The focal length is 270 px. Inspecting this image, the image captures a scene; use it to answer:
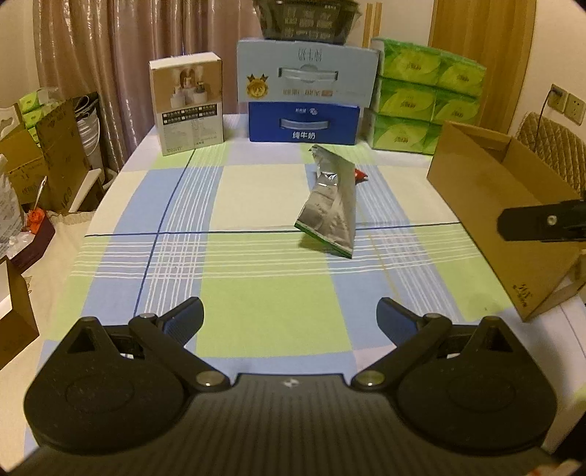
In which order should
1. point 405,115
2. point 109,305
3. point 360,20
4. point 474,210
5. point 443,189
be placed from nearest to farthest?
point 109,305 → point 474,210 → point 443,189 → point 405,115 → point 360,20

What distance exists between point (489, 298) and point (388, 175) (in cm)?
29.2

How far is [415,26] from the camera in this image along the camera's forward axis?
1.986 feet

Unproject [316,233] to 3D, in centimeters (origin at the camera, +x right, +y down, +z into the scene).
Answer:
(3.1, -0.1, 32.9)

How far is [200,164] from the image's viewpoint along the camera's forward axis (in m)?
0.477

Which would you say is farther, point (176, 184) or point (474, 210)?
point (176, 184)

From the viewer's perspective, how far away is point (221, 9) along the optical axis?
101.7 cm

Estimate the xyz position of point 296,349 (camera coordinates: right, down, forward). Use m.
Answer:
(0.005, 0.109, 0.241)

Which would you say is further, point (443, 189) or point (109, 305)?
point (443, 189)

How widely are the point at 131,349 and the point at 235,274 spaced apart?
224 millimetres

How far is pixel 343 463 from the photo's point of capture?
1.39 inches

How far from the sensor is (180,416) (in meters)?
0.045

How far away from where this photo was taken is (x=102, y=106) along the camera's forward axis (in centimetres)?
114.4

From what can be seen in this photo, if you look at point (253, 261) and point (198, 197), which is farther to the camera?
point (198, 197)

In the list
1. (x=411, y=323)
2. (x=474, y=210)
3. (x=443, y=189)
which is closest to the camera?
(x=411, y=323)

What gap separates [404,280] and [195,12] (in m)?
1.478

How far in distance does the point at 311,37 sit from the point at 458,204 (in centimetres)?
40.5

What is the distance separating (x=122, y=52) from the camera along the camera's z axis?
3.332ft

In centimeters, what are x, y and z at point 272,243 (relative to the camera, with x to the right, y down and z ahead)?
(-2.3, 1.2, 34.5)

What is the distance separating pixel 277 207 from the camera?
0.400 m

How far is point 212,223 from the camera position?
0.366 meters

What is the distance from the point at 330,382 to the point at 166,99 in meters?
0.519

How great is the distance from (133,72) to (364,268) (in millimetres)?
1561
